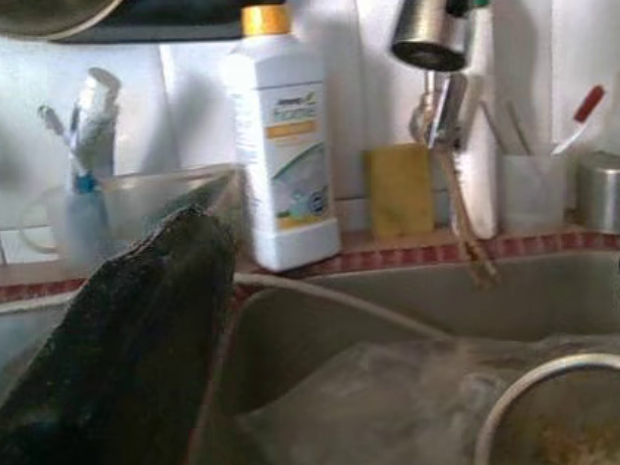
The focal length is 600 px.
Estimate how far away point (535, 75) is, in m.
0.605
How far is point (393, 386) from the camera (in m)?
0.495
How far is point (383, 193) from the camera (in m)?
0.590
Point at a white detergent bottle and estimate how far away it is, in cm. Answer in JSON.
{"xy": [274, 77], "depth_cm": 49.1}
